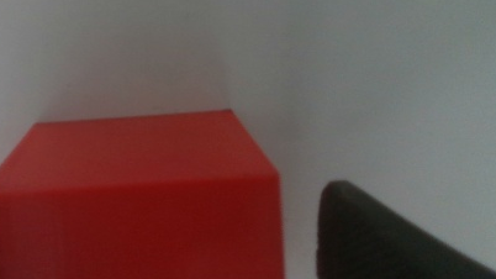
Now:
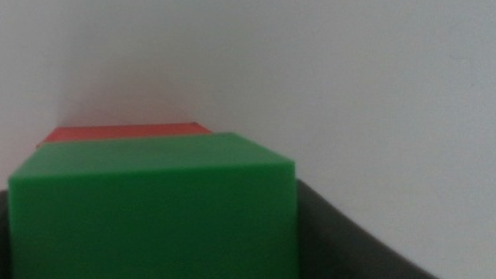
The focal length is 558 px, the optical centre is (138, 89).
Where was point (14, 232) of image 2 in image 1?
on the gripper
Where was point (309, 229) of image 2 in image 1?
on the gripper
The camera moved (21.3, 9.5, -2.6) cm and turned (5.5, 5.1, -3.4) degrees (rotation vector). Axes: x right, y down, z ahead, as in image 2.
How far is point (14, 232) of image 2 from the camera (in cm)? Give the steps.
In image 1: it moves with the camera, so can't triangulate
Depth ≈ 10.2 cm
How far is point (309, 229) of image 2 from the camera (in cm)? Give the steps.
In image 1: it moves with the camera, so can't triangulate
Depth ≈ 9.8 cm
